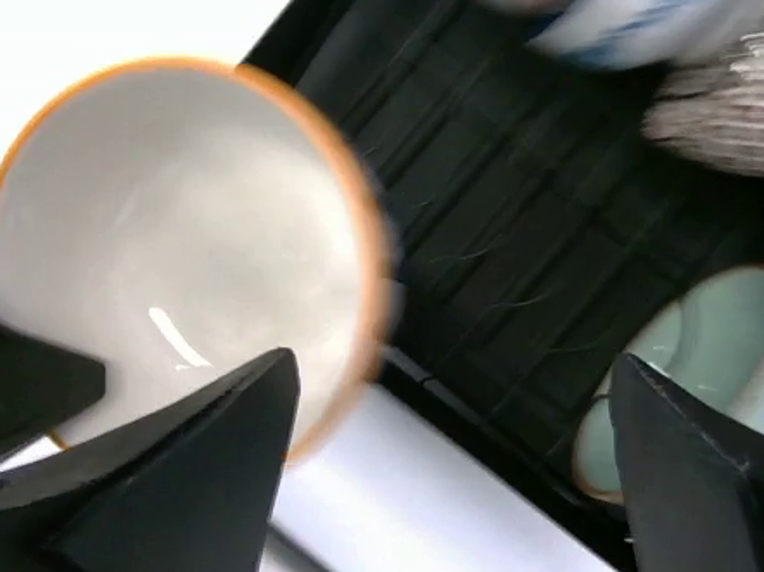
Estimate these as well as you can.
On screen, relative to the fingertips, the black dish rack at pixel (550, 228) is higher.
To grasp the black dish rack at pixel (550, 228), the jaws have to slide right.
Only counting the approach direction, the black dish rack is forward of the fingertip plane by 16.3 cm.
